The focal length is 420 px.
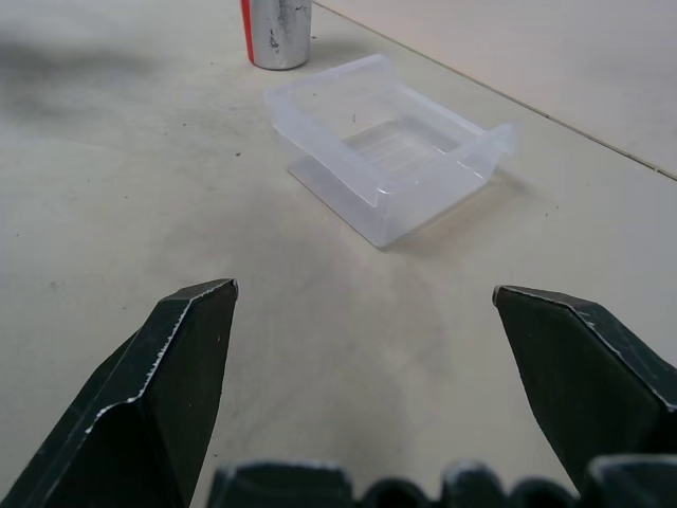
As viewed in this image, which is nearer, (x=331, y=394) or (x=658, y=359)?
(x=658, y=359)

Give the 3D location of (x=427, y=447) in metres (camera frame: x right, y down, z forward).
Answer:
(0.034, 0.068, 0.145)

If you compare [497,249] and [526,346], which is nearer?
[526,346]

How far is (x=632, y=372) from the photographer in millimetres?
62

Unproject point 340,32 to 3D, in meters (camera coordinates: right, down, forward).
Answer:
(0.008, -0.209, 0.393)

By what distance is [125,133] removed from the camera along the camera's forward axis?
27.5 cm

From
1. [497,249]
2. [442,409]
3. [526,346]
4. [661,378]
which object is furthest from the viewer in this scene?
[497,249]

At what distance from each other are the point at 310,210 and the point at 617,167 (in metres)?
0.201

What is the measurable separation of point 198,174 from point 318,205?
3.03 inches

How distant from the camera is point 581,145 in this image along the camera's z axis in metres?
0.281

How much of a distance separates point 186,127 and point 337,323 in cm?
18.2

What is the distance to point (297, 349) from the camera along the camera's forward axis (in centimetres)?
17.4

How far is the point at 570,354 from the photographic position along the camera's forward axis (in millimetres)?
74

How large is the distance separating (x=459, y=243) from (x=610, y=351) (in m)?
0.155

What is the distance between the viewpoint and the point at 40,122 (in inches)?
11.04

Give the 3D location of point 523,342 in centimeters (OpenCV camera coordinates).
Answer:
(4.2, 1.9, 9.1)

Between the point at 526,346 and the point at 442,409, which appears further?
the point at 442,409

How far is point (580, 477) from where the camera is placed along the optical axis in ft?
0.232

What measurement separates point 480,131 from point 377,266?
12.2 cm

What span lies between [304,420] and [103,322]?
9.9cm

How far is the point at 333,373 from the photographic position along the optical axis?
16.7 cm

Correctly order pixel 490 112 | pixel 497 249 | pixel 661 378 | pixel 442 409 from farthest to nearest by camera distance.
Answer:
pixel 490 112 → pixel 497 249 → pixel 442 409 → pixel 661 378

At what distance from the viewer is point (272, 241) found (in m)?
0.216
